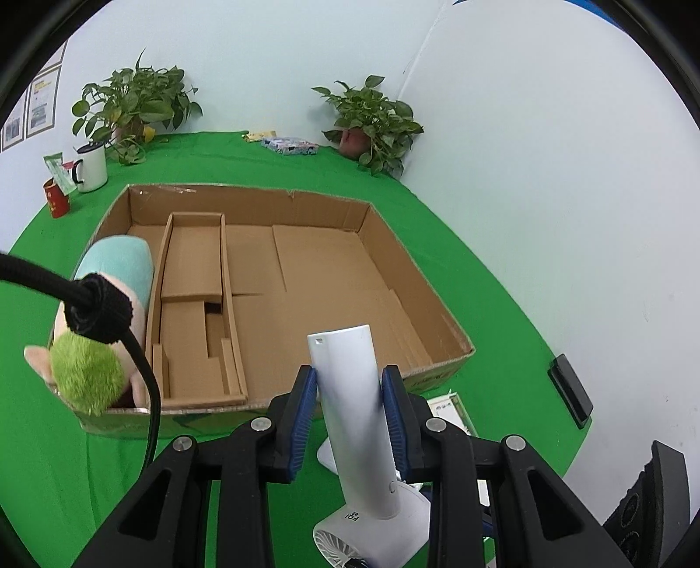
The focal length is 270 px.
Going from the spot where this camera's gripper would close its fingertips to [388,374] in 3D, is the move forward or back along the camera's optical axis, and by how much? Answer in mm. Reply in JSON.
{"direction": "back", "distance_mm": 22}

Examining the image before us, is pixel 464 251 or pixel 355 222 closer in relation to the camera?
pixel 355 222

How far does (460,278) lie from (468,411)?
0.349m

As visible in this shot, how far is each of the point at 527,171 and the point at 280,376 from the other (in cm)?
77.5

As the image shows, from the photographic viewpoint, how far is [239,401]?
18.2cm

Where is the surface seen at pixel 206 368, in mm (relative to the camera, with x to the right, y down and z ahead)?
(-132, 59, 218)

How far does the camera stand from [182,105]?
0.628m

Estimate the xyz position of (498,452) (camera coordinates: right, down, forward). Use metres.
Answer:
(0.045, 0.046, 0.064)

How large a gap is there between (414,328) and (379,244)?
0.169 metres

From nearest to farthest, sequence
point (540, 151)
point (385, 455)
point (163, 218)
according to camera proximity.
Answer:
point (385, 455), point (163, 218), point (540, 151)

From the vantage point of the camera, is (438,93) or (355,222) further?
(438,93)

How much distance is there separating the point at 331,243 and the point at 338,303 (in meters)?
0.150

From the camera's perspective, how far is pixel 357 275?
0.451 metres

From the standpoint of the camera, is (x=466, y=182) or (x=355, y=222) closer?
(x=355, y=222)

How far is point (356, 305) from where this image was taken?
0.399 metres

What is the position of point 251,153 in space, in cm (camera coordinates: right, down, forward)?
(-33.1, -50.4, 75.5)

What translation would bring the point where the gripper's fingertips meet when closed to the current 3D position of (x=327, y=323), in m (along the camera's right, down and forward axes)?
(-0.030, -0.008, 0.227)

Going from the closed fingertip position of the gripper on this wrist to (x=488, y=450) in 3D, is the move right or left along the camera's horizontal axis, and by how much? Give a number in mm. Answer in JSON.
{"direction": "right", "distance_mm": 43}

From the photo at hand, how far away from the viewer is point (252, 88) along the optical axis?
0.782 metres

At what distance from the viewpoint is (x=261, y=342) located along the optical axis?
302 mm

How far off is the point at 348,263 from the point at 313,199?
0.135 m

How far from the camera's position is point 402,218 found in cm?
72.8

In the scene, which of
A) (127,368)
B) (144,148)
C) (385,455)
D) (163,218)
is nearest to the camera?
(385,455)

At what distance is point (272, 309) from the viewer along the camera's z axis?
0.342 m

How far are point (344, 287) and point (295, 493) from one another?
300mm

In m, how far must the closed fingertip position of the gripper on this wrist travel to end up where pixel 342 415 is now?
0.024

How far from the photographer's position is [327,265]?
0.441m
